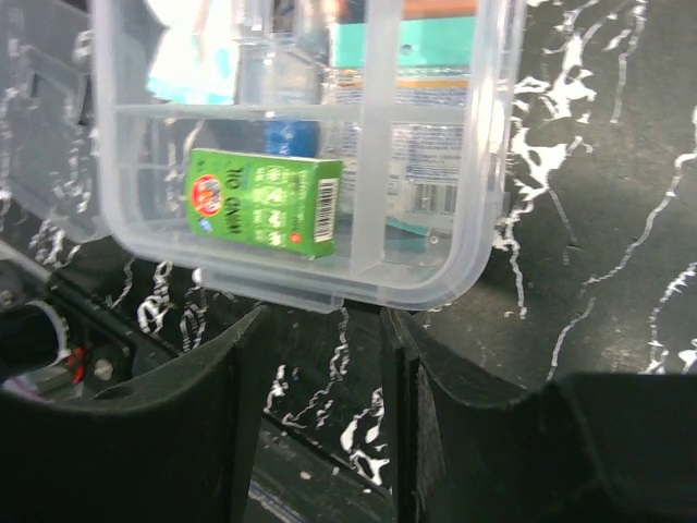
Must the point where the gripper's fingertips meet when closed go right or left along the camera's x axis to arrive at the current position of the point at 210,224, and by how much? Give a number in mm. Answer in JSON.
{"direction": "left", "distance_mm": 45}

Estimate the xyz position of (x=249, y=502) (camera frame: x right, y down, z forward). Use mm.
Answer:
(-83, 199, 356)

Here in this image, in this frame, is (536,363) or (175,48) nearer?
(175,48)

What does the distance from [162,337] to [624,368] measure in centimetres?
33.7

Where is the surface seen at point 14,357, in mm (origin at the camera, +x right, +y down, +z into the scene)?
(-281, 78, 356)

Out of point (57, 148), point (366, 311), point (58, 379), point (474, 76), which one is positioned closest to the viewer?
point (474, 76)

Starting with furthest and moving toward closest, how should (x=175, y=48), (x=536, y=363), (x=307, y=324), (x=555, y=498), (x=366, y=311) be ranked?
(x=307, y=324) > (x=366, y=311) > (x=536, y=363) > (x=175, y=48) > (x=555, y=498)

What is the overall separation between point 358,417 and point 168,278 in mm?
190

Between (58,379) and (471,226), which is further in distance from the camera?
(58,379)

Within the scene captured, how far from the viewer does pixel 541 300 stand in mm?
237

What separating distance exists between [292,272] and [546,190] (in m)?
0.15

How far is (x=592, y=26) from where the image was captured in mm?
207

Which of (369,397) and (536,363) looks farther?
(369,397)

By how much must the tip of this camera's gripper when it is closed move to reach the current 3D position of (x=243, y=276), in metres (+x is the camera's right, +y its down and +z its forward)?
(-0.033, -0.013, 0.016)

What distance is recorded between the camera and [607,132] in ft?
0.69

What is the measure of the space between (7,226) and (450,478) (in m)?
0.52

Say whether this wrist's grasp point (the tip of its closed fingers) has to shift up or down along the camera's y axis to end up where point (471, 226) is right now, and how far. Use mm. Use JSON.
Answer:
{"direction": "up", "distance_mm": 28}

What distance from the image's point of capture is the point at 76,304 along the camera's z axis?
1.319 ft

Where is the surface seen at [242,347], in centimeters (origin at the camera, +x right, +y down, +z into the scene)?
(-2.6, 2.0, 10.4)

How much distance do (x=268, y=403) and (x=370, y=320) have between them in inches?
4.45

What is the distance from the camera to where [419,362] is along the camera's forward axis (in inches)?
3.60

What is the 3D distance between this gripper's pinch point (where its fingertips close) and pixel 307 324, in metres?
0.16

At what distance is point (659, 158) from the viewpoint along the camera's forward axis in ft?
0.67

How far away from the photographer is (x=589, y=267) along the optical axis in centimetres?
22.5

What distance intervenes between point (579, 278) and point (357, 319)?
0.442ft

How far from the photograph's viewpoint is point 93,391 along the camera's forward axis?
1.354 feet

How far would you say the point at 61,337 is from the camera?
1.298 feet
